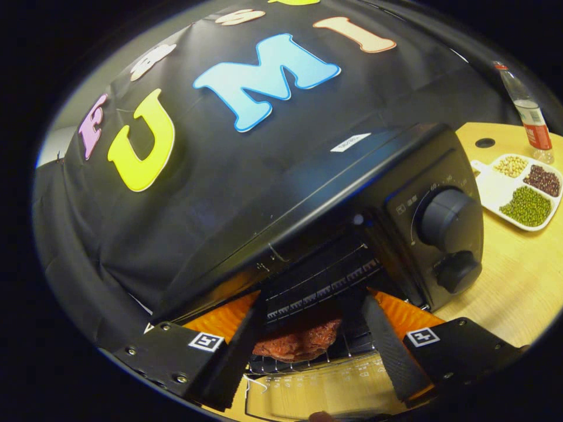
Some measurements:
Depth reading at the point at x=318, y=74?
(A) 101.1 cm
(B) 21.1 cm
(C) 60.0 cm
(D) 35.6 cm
D

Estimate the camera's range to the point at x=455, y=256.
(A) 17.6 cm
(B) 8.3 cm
B

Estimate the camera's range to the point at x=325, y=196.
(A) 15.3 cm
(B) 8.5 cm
B

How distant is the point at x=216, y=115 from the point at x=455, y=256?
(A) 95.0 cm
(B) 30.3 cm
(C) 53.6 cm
C

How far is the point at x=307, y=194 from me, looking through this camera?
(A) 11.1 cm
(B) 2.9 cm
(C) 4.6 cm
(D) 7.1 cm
A

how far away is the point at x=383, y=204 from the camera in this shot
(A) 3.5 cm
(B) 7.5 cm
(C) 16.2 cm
B

